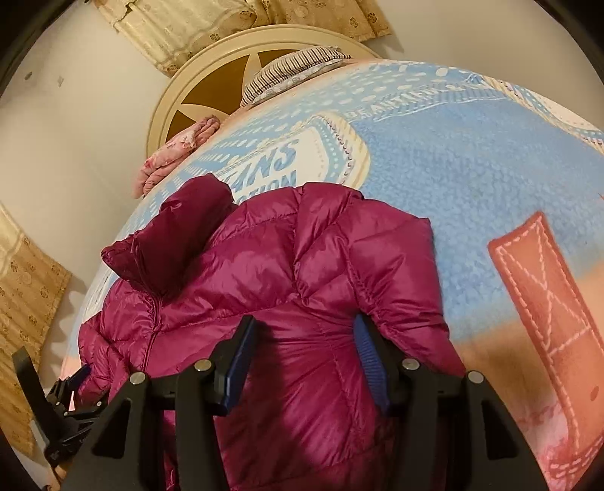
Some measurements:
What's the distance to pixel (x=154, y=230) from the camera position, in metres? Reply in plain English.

The distance between the lens and pixel (x=154, y=230) is 0.146 meters.

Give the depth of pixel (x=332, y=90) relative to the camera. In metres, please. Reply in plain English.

Pixel (x=332, y=90) sits 0.484 meters from the camera.

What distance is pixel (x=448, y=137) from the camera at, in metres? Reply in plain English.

Pixel (x=448, y=137) has a depth from the camera of 0.165 meters.

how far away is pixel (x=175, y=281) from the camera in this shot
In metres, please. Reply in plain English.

From where the picture was taken, pixel (x=175, y=281) is about 0.175 meters away.

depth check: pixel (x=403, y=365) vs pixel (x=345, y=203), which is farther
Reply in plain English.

For pixel (x=403, y=365) versus pixel (x=345, y=203), the deeper object is pixel (x=345, y=203).

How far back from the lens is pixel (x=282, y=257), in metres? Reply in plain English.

The photo places pixel (x=282, y=257) at a depth of 0.138 meters.

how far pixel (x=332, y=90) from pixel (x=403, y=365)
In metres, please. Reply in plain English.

The direct distance between pixel (x=332, y=90) and pixel (x=403, y=365) works out to 0.632 meters.

